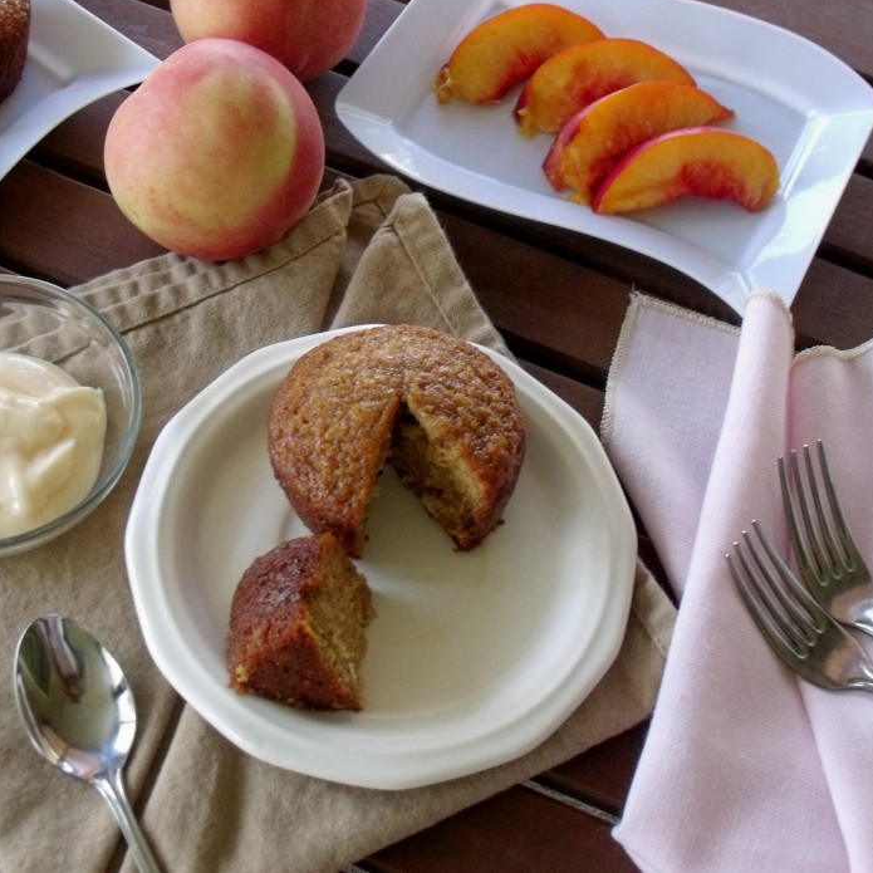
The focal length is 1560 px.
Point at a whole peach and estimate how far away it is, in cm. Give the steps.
Position in the image: (215, 152)
Endpoints: (136, 224), (295, 78)
Size in the image = √((295 − 136)² + (224 − 78)²) = 216 px
Actual size ≈ 7.4 cm
Depth = focal length × actual size ÷ size in the image = 1560 × 7.4 ÷ 216 = 53.4 cm
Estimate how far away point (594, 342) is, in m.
0.55
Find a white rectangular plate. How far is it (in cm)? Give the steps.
Position in the image: (681, 28)
Endpoints: (376, 47), (847, 173)
Size in the image = √((847 − 376)² + (173 − 47)²) = 488 px
Actual size ≈ 18.5 cm
Depth = focal length × actual size ÷ size in the image = 1560 × 18.5 ÷ 488 = 59.1 cm
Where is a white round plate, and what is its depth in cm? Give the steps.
Position in the image: (427, 594)
Endpoints: (126, 540), (621, 637)
Size in the image = √((621 − 126)² + (637 − 540)²) = 504 px
Actual size ≈ 15.8 cm
Depth = focal length × actual size ÷ size in the image = 1560 × 15.8 ÷ 504 = 48.9 cm
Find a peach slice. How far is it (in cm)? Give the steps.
Position in the image: (691, 171)
Endpoints: (601, 182), (778, 163)
Size in the image = √((778 − 601)² + (182 − 163)²) = 178 px
Actual size ≈ 6.4 cm
Depth = focal length × actual size ÷ size in the image = 1560 × 6.4 ÷ 178 = 56.1 cm
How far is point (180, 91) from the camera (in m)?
0.53
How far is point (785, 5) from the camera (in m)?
0.63
